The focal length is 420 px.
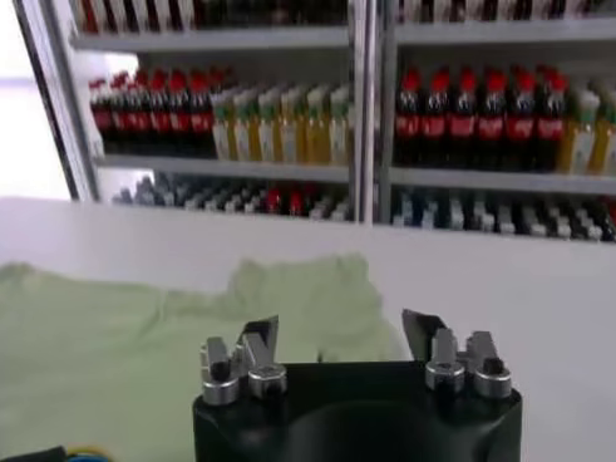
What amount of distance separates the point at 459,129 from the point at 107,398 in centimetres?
97.8

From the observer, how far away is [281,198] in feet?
4.33

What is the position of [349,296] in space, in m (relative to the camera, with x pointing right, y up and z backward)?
(0.049, -0.077, -0.483)

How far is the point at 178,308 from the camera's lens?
0.48 meters

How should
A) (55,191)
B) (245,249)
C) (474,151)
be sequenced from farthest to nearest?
(55,191)
(474,151)
(245,249)

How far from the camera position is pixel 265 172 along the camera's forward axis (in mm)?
1244

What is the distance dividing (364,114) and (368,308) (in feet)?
2.14

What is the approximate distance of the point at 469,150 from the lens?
3.519ft

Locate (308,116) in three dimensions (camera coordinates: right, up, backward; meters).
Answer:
(0.001, 0.325, -1.186)

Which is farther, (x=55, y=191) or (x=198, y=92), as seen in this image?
(x=55, y=191)

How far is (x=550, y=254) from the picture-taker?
54.1 centimetres

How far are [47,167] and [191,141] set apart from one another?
1602 mm

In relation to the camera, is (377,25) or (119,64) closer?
(377,25)

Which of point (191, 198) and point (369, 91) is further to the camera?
point (191, 198)

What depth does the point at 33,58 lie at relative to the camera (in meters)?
1.24

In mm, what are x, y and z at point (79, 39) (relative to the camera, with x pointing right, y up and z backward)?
(-681, 572, -1286)

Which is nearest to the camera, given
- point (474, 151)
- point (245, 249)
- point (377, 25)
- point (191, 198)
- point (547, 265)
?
point (547, 265)

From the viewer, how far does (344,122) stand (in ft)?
3.75

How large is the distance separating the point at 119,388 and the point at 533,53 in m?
1.35

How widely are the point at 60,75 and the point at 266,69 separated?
4.155ft

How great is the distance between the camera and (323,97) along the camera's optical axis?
1.16 m

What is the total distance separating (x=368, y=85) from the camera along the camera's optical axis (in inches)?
38.14

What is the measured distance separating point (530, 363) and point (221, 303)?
0.33m
